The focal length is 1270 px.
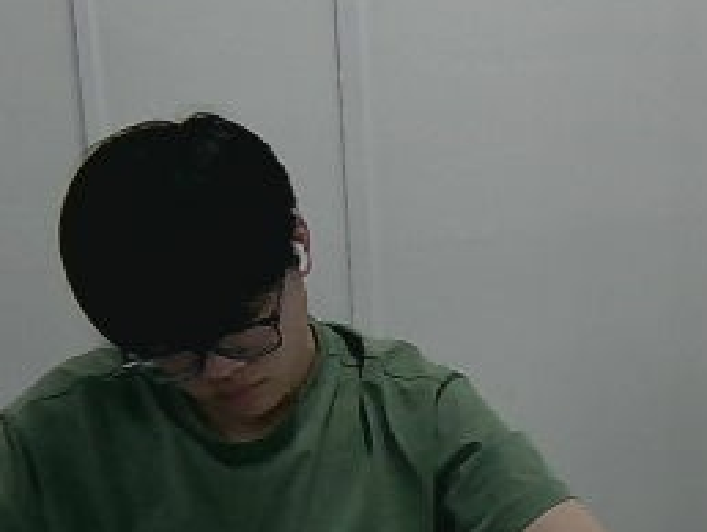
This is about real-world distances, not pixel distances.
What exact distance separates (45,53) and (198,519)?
1.212 meters

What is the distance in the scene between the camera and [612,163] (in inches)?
90.11

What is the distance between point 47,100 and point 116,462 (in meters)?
1.133

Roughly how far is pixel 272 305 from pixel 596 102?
51.55 inches

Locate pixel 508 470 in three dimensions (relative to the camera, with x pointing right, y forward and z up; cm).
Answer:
(14.5, 117.6, -19.2)

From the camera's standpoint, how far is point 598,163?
7.498ft

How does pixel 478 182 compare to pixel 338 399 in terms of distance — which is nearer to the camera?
pixel 338 399

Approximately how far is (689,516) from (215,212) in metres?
1.654

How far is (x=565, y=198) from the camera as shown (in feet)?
7.516

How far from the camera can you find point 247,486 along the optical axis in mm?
1161

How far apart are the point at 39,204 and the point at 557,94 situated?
2.957 feet

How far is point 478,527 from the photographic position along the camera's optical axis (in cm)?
116.4

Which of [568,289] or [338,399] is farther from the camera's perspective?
[568,289]

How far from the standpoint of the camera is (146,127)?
1.118 m

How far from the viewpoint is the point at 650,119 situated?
2.281 m

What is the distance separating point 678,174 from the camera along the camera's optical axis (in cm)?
230.4

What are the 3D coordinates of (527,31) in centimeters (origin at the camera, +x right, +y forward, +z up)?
(30.5, 223.0, 41.0)

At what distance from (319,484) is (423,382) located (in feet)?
0.479

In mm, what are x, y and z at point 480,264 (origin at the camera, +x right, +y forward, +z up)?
(231, 2297, 3)

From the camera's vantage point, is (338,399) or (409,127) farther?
(409,127)

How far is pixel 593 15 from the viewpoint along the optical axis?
223.8 centimetres
